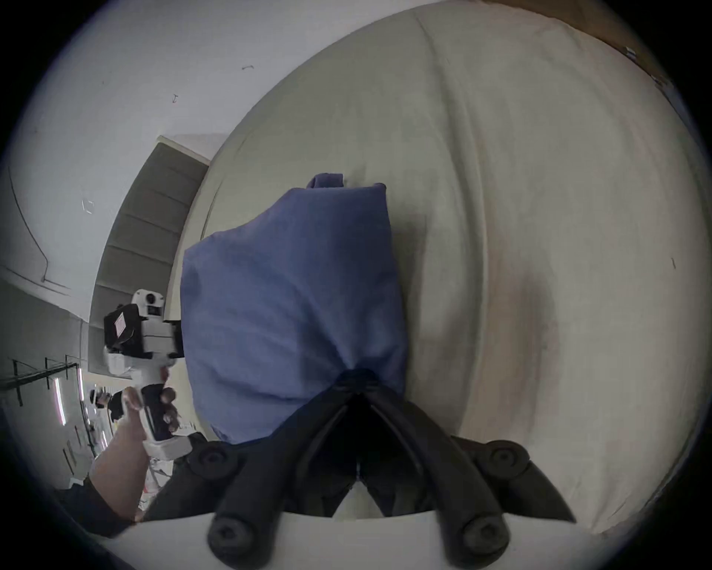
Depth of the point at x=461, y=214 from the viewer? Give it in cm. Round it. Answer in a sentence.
In this image, the depth of the point at x=461, y=214 is roughly 9 cm.
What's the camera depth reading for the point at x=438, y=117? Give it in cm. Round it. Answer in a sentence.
The point at x=438, y=117 sits 11 cm from the camera.
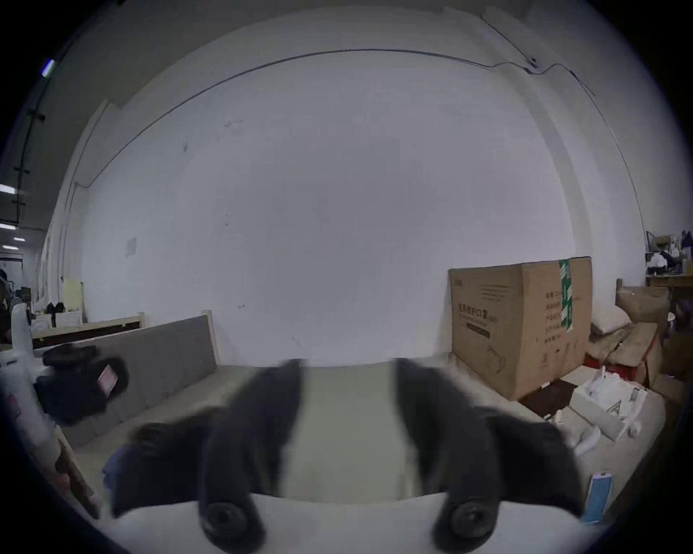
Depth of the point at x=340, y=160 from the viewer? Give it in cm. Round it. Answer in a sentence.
In this image, the depth of the point at x=340, y=160 is roughly 115 cm.
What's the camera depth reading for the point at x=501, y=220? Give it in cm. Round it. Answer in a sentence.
The point at x=501, y=220 sits 107 cm from the camera.
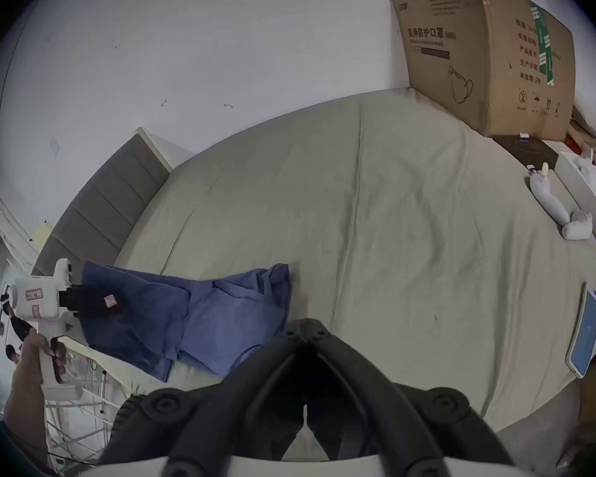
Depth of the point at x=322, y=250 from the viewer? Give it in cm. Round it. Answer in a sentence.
In this image, the depth of the point at x=322, y=250 is roughly 33 cm.
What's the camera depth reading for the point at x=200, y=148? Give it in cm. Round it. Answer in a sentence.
The point at x=200, y=148 sits 107 cm from the camera.
